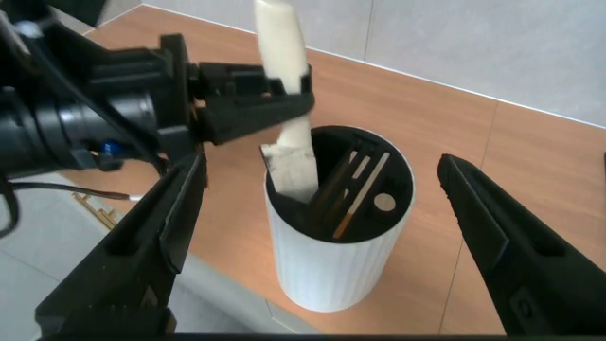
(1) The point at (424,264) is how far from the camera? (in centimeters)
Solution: 41.8 centimeters.
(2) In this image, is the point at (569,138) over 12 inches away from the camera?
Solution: yep
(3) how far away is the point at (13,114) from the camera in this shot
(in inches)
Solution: 8.2 inches or so.
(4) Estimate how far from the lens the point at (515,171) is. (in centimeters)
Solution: Its depth is about 51.1 centimeters.
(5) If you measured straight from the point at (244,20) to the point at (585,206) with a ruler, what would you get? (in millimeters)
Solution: They're about 813 millimeters apart.
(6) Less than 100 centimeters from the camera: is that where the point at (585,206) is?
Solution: yep
